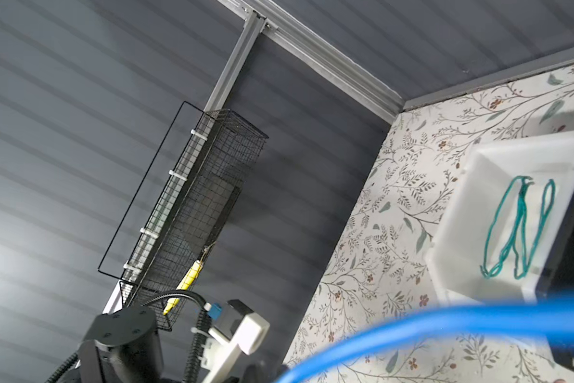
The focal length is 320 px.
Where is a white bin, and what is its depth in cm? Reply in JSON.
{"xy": [540, 156], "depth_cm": 31.5}
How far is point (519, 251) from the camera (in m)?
0.357
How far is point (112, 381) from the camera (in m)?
0.303
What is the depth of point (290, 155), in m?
0.744
